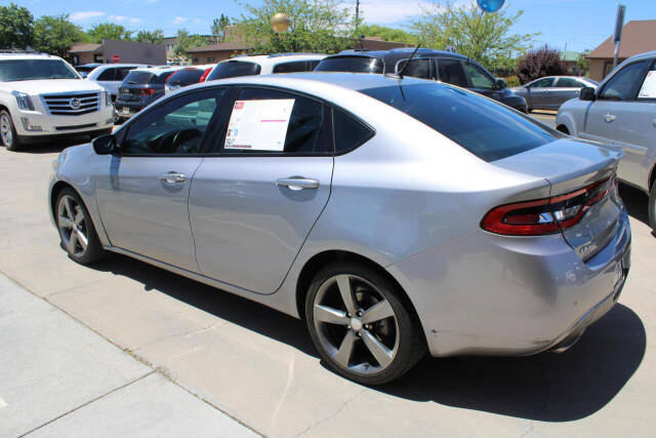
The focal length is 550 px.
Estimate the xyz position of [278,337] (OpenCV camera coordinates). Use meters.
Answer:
(-0.32, 0.77, 3.53)

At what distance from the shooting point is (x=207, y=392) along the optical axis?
2.91 metres

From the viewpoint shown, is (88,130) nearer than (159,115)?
No

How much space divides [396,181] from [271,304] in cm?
117

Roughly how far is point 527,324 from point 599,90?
5.04 meters

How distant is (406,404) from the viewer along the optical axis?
2.77 m

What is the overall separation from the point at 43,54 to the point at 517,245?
522 inches

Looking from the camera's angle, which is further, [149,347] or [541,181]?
[149,347]

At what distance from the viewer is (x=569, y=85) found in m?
20.4

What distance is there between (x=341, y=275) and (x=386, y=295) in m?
0.28

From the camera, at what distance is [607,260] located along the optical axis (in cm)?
259

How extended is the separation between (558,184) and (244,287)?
190 cm

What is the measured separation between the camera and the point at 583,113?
664 cm

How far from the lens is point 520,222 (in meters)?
2.32

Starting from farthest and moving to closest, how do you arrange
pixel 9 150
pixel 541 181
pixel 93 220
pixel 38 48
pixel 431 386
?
pixel 38 48 > pixel 9 150 > pixel 93 220 > pixel 431 386 > pixel 541 181

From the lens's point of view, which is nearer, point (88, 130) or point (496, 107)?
point (496, 107)

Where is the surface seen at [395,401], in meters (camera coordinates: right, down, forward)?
(0.34, 0.94, 2.80)

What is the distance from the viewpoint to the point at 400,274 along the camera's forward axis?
2543mm

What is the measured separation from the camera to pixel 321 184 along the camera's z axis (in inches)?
112

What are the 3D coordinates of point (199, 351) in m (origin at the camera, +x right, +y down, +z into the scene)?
(-0.79, 0.81, 3.34)

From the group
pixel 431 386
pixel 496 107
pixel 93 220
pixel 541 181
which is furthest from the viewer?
pixel 93 220

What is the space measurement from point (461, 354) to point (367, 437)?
0.59 metres

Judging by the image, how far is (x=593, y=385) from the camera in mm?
2898
